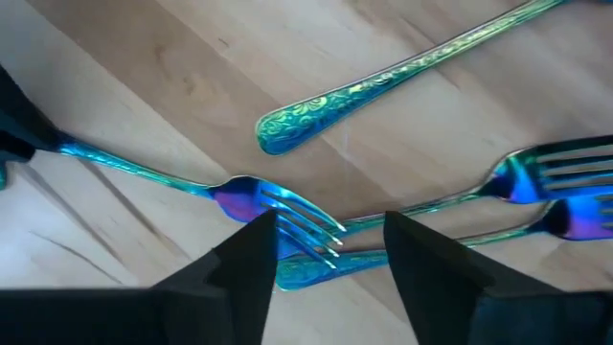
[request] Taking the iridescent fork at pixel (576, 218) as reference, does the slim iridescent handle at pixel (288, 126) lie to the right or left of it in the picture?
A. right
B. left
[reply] B.
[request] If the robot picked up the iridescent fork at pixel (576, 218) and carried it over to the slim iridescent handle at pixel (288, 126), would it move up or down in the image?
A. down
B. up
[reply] B.
